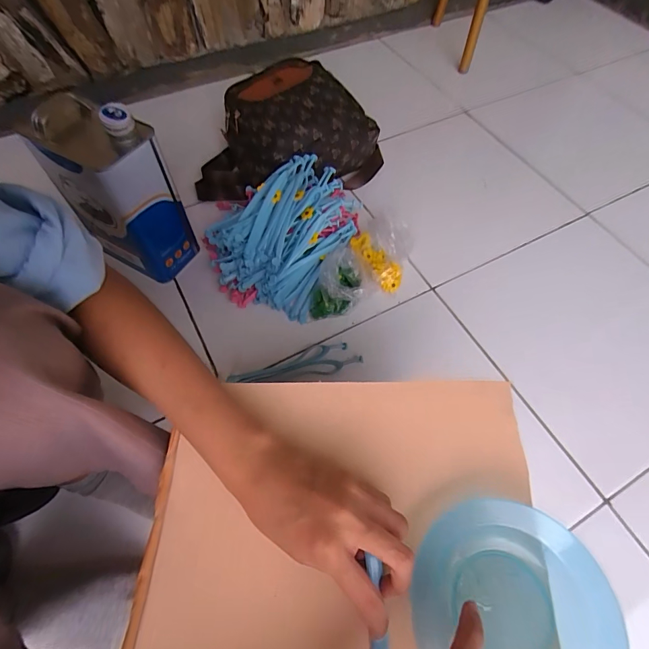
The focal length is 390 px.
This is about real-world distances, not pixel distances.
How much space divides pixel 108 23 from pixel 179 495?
37.67 inches

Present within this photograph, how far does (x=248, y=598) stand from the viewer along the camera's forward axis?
265 mm

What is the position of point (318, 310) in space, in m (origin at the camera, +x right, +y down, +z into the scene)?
(-0.011, -0.024, 0.646)

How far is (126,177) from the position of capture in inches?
21.43

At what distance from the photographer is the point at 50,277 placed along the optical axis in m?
0.250

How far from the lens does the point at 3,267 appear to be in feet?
0.752

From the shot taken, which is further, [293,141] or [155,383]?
[293,141]

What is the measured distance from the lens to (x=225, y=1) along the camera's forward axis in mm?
849

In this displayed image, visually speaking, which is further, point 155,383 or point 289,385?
point 289,385

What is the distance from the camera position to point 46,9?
0.727m

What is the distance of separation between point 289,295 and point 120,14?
0.690m

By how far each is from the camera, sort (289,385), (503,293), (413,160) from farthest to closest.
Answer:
(413,160)
(503,293)
(289,385)

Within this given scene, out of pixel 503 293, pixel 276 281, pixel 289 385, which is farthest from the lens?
pixel 503 293

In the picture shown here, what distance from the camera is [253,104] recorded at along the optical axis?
67.2cm

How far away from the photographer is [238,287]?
0.632 m

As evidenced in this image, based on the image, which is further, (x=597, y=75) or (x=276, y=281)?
(x=597, y=75)

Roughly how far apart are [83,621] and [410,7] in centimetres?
142.6

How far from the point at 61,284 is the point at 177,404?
112 mm

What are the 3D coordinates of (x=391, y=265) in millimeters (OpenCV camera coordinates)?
(116, -102, 664)

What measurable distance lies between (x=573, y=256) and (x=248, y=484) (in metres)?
0.767

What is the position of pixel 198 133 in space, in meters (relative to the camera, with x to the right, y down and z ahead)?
(-0.320, -0.486, 0.981)

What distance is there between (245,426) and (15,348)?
14.5cm

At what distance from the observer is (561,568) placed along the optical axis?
25.9 cm
